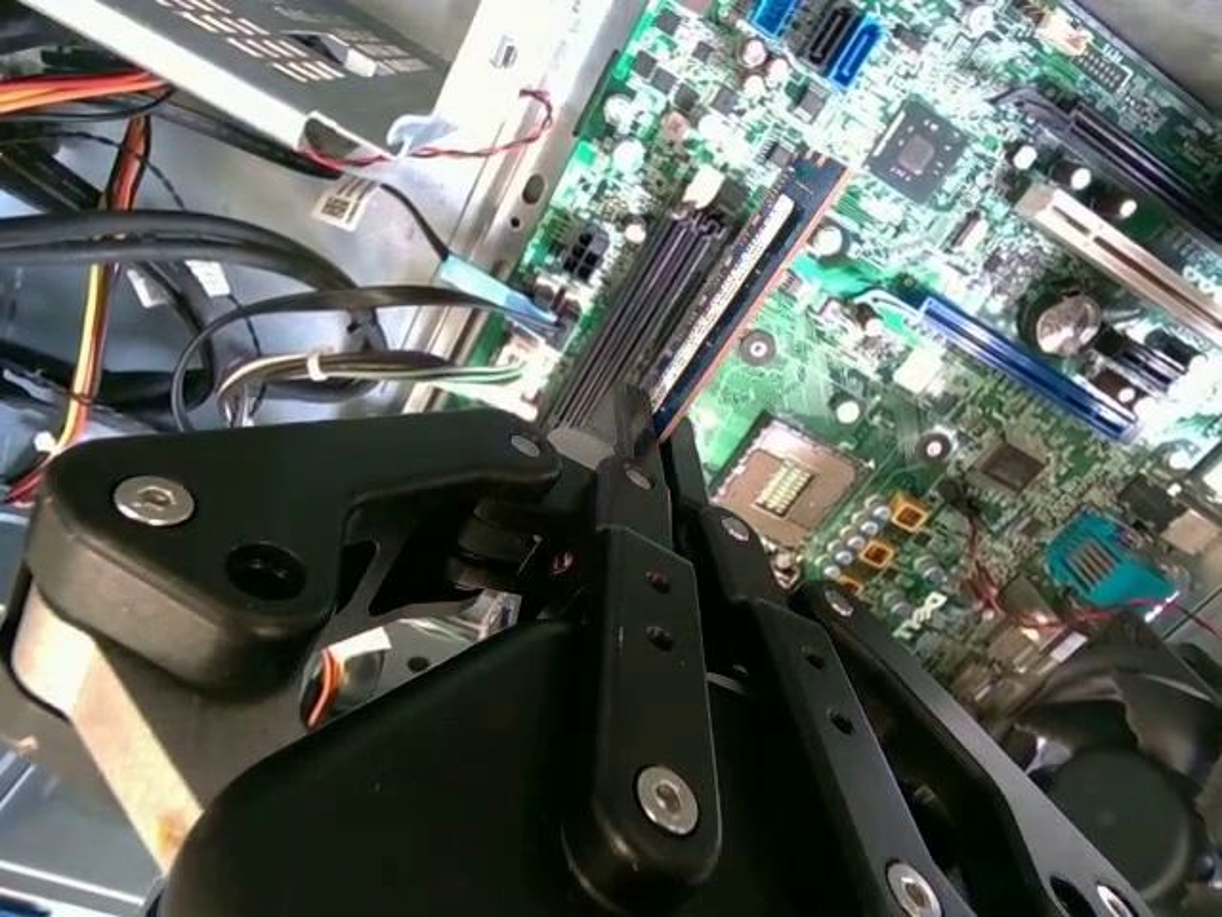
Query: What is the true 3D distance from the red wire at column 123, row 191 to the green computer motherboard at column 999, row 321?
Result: 26.1 centimetres
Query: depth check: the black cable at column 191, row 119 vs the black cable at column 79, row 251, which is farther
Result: the black cable at column 191, row 119
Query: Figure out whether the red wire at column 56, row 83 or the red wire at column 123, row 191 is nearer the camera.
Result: the red wire at column 56, row 83
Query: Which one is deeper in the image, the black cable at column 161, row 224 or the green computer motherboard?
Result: the green computer motherboard
